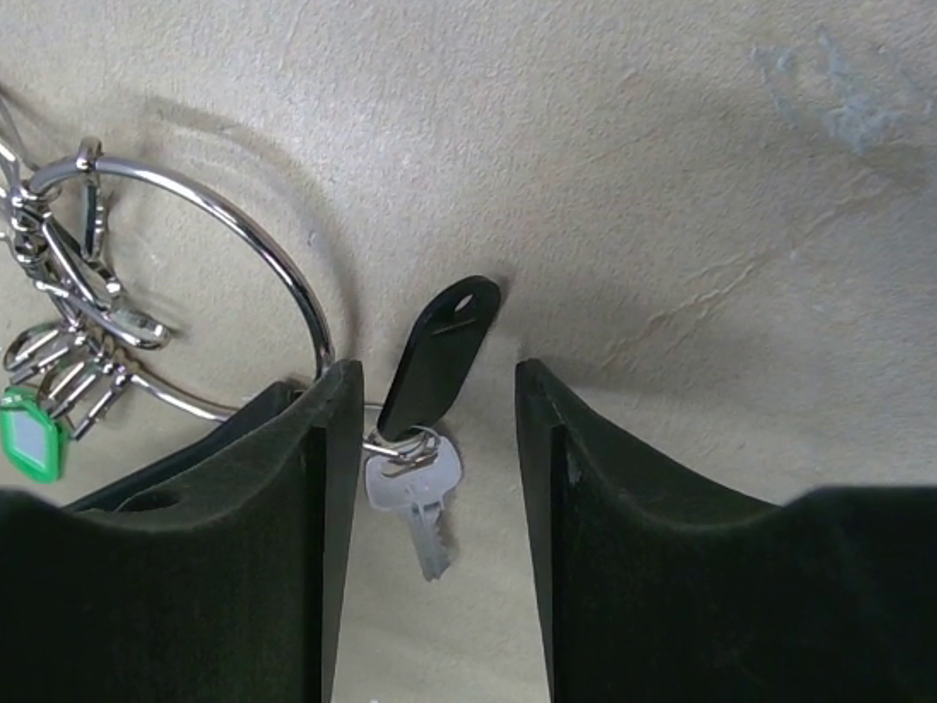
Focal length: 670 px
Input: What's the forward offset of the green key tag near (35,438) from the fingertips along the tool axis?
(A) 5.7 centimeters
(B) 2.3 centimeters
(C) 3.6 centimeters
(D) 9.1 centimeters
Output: B
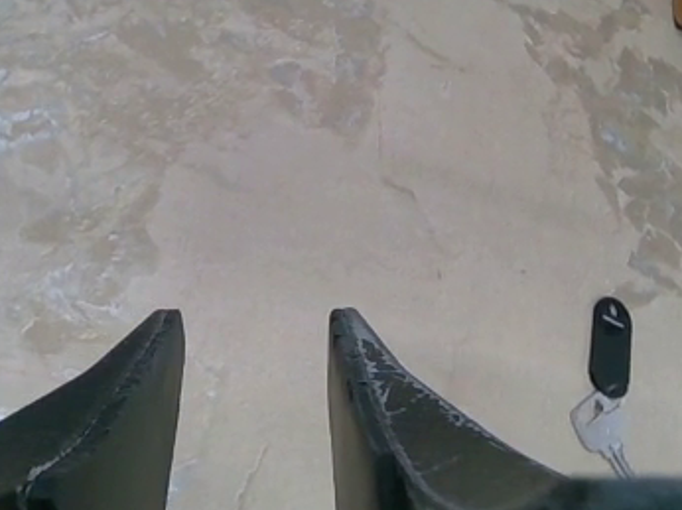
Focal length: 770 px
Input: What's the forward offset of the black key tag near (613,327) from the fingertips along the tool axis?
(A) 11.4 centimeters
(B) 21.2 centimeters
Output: A
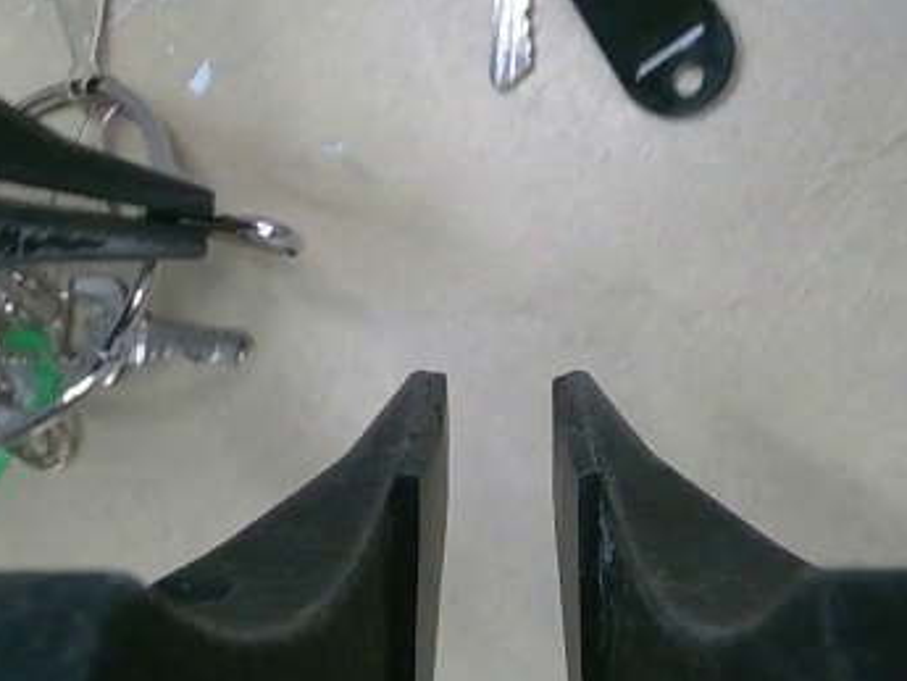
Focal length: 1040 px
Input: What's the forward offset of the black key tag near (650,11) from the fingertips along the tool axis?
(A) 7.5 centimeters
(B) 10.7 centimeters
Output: A
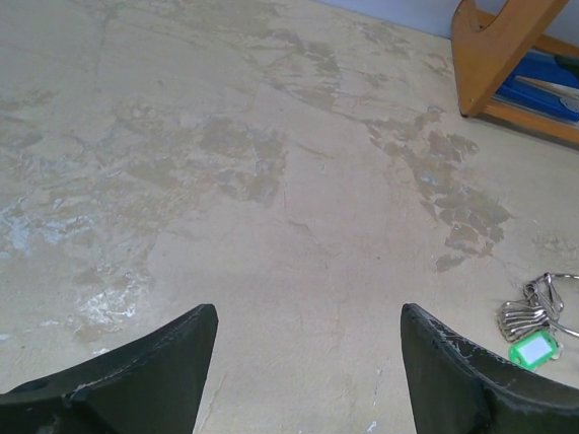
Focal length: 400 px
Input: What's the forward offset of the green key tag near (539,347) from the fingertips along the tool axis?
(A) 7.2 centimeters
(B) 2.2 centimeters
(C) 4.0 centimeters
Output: A
